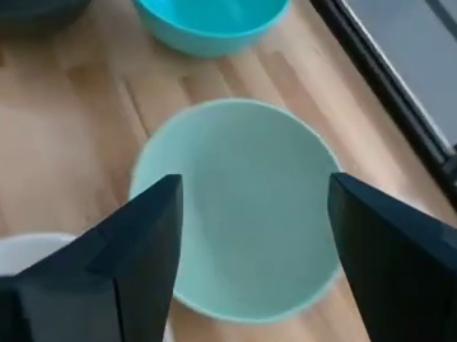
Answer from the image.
- After a quarter turn to the left, which edge would the white bowl at column 5, row 254 be closer to, the top or bottom?
[A] bottom
[B] top
- A
- With columns numbered from the left edge, is the column shift that would bring the white bowl at column 5, row 254 to the centre positive or negative?
[A] positive
[B] negative
- A
